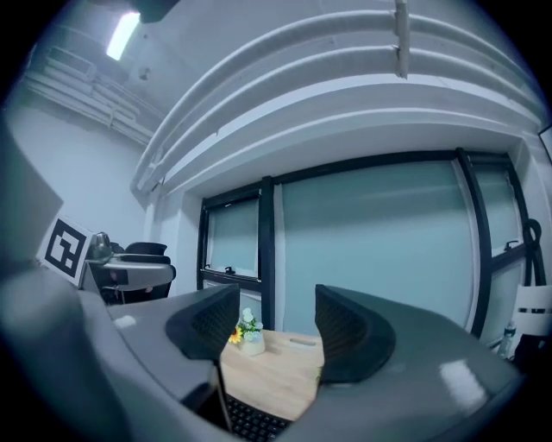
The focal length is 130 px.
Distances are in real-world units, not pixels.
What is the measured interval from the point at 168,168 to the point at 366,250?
1.847 m

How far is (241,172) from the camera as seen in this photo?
98.7 cm

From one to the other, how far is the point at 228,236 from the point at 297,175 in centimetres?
89.4

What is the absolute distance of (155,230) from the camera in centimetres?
140.3

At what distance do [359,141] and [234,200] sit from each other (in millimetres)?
1121

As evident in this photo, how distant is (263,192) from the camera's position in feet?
3.474

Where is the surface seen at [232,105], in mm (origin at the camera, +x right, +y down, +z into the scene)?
(-254, -664, 590)

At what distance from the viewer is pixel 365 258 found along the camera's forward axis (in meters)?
0.718

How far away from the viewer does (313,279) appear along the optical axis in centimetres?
84.8

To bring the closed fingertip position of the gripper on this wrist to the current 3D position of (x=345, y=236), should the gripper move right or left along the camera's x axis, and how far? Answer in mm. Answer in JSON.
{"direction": "right", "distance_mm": 465}

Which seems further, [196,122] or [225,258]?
[225,258]

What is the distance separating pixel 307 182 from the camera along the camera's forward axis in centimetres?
100.2

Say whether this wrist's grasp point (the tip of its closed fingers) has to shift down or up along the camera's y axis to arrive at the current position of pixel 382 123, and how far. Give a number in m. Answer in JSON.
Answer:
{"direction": "up", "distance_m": 0.571}

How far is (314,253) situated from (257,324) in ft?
1.928

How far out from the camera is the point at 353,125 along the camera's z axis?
0.558 meters

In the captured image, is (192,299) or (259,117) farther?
(259,117)

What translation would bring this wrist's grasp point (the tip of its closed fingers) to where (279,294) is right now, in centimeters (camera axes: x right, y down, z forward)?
(3.4, 52.0, 81.8)

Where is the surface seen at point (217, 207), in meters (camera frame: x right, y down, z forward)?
(-0.644, -0.141, 1.361)

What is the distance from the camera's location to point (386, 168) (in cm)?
72.8

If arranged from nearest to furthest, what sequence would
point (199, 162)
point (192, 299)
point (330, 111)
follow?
point (192, 299)
point (330, 111)
point (199, 162)

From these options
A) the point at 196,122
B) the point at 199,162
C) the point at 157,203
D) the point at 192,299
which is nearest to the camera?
the point at 192,299

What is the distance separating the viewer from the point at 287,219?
1.027 metres

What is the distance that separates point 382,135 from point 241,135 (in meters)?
0.938

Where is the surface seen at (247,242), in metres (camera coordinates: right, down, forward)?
(-0.256, 0.197, 1.154)

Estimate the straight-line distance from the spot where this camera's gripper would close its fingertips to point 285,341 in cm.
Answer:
62.4

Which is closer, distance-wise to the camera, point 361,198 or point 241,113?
point 241,113

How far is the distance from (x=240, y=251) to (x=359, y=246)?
0.979 meters
